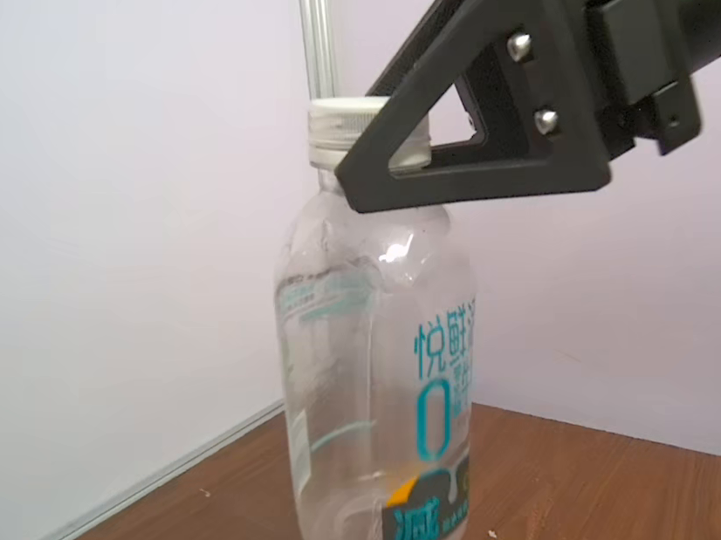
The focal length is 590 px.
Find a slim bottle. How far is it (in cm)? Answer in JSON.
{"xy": [374, 296], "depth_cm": 19.4}
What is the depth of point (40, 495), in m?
0.57
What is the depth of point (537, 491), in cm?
58.7
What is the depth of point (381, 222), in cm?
19.7
